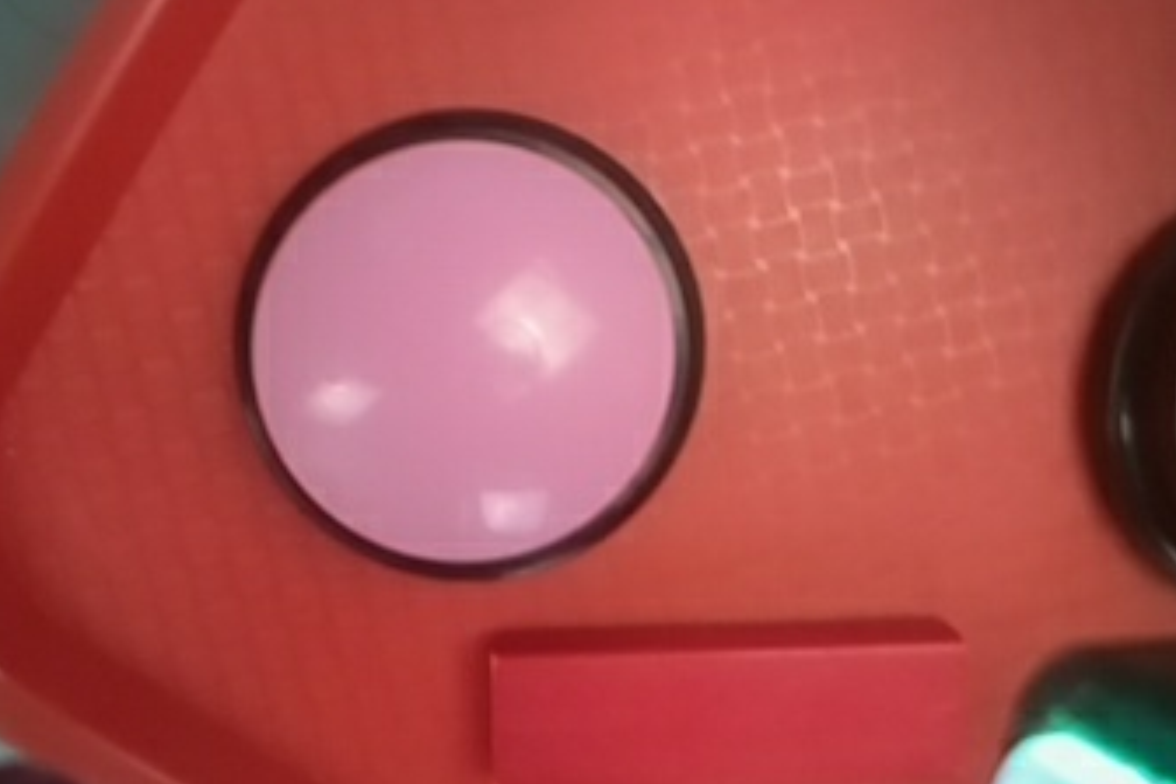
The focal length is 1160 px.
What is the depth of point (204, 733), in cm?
22.5
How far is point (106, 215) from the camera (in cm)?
21.5
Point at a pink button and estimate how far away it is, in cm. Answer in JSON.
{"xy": [474, 351], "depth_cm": 18.9}
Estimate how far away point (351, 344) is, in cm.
18.8
